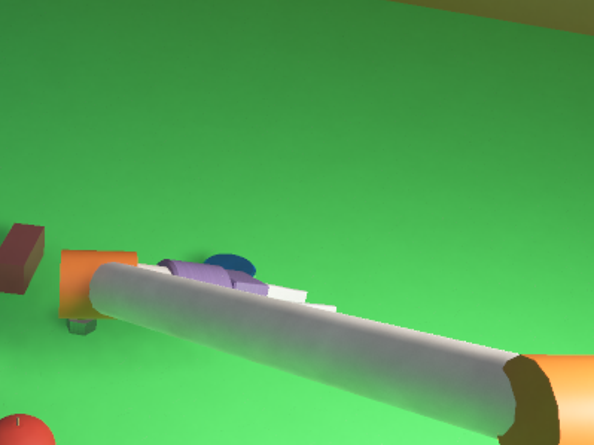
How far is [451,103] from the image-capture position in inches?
92.48

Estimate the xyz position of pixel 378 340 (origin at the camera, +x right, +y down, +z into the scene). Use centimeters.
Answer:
(5.1, 7.5, 53.6)

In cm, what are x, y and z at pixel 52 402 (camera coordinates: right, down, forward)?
(-30.4, 22.4, 99.2)

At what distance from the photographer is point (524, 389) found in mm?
458

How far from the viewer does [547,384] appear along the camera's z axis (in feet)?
1.436

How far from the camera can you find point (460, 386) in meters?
0.488

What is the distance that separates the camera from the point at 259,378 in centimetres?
110.6

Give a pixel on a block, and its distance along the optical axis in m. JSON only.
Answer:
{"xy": [17, 259], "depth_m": 1.176}

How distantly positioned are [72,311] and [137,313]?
0.091m

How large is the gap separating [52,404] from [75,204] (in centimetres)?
55.4

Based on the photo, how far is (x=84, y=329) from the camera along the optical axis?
1.119 meters

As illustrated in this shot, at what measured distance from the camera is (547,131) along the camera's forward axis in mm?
2237

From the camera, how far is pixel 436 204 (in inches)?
67.34
